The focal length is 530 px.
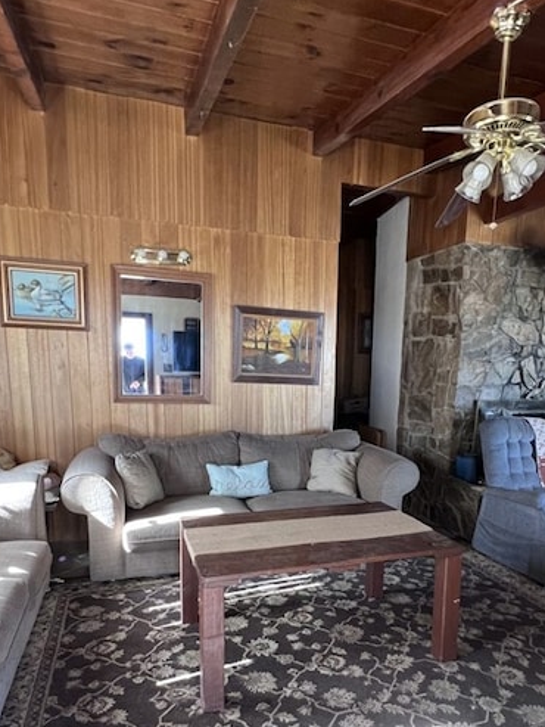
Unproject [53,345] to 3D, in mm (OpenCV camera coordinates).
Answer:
(-1514, -83, 3815)

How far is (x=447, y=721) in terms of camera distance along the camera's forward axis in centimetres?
176

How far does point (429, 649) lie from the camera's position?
2.25 meters

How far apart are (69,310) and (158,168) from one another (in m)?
1.18

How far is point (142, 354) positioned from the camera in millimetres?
3988

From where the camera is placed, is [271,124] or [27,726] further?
[271,124]

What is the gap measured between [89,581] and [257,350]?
2.12 metres

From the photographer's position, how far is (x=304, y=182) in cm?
442

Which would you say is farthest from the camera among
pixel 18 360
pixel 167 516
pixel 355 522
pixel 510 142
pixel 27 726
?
pixel 18 360

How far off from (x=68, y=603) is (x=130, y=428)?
1.49m

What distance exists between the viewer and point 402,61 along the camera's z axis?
3230 millimetres

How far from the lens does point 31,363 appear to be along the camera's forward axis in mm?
3760

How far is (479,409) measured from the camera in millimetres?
4182

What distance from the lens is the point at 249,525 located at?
98.9 inches

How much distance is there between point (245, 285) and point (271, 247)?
0.37 m

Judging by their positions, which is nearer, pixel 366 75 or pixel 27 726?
pixel 27 726

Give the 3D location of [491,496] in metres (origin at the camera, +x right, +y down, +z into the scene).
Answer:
(1.49, 0.91, 3.42)

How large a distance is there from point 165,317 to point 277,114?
1647 mm

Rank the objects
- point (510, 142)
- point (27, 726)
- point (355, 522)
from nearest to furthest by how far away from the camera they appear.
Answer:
point (27, 726), point (510, 142), point (355, 522)

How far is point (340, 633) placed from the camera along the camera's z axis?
7.86 feet

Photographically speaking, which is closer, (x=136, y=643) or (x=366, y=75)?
(x=136, y=643)

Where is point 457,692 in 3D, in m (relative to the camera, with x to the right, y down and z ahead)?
(0.76, 1.35, 1.93)

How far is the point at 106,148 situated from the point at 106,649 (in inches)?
127
